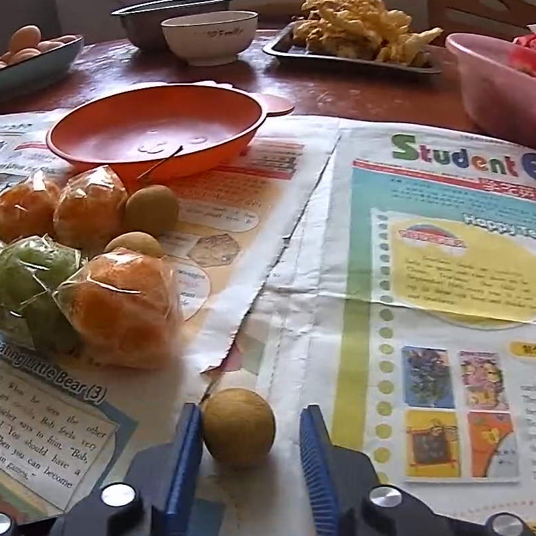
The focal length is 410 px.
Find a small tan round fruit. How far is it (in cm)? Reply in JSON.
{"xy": [239, 426], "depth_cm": 11.4}
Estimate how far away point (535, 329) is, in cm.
15.1
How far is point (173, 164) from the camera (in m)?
0.205
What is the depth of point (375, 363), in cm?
14.7
